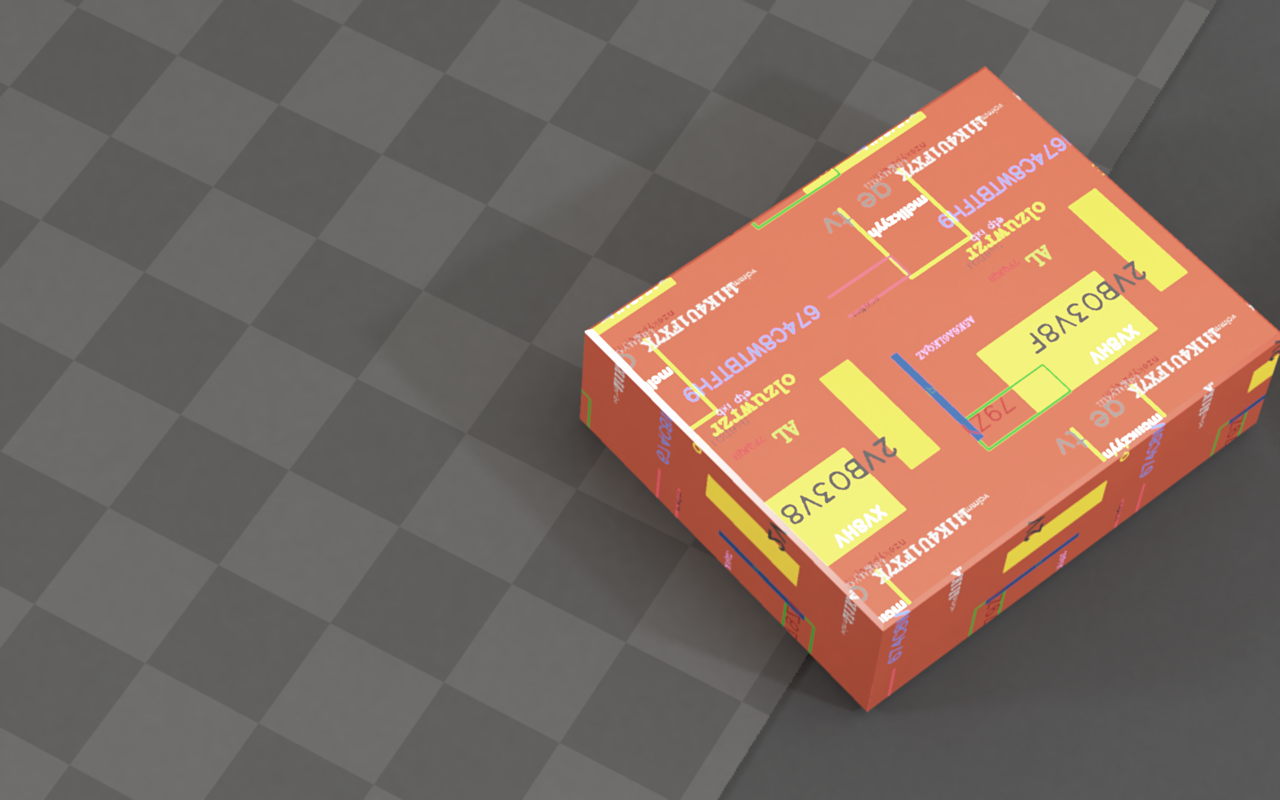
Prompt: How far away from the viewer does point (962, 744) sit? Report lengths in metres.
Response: 0.592 metres

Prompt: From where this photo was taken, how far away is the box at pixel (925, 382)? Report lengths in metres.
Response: 0.597 metres

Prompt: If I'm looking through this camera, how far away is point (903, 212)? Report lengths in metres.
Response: 0.616 metres

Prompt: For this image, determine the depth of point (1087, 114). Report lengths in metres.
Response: 0.664 metres

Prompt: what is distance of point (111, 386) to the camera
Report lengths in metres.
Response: 0.622 metres

